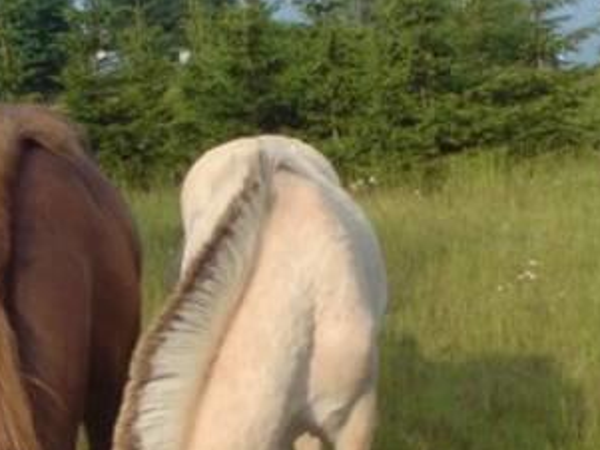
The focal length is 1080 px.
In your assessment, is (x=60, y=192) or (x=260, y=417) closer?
(x=260, y=417)

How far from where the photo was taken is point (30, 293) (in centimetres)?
289

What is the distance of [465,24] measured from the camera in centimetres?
1387

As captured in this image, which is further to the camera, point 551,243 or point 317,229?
point 551,243

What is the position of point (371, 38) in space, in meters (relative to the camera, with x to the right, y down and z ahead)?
(0.89, -2.28, 13.77)

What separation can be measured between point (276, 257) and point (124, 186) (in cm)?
1168

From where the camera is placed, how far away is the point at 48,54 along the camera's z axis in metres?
20.1

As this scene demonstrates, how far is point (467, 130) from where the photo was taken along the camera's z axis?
13231 millimetres

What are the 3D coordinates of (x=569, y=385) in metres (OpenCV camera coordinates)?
(1.44, 0.86, 5.76)

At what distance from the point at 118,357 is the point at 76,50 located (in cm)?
1189

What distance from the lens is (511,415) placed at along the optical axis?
5.35m

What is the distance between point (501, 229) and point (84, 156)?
615cm

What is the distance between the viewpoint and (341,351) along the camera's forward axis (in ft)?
10.2

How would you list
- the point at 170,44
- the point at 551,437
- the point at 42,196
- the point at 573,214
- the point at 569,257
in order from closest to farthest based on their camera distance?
the point at 42,196
the point at 551,437
the point at 569,257
the point at 573,214
the point at 170,44

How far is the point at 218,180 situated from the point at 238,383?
1600mm

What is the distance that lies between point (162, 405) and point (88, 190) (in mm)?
1200

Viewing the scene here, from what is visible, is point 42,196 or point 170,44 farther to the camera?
point 170,44

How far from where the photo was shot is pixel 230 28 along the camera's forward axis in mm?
14080

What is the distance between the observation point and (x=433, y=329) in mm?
6889

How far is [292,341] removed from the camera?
295 centimetres

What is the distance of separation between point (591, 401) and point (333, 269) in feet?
9.23

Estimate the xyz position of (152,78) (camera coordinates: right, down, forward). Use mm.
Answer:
(-2003, -1967, 14972)

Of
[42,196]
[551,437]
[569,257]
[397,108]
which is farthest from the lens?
[397,108]
